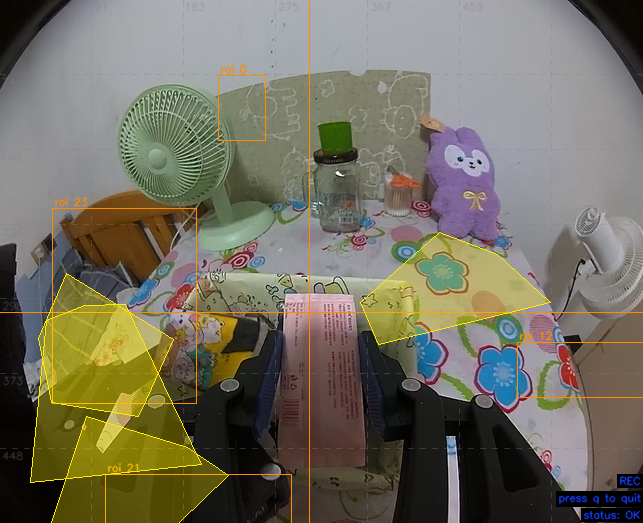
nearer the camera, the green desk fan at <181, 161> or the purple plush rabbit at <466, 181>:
the green desk fan
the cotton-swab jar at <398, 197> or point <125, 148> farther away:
the cotton-swab jar at <398, 197>
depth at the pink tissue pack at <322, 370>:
10.9cm
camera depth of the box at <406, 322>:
16.4cm
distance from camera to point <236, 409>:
6.7cm
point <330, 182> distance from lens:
36.5cm
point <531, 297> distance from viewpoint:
26.3cm
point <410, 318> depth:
16.4cm
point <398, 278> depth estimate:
33.0cm
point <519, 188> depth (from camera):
41.4cm
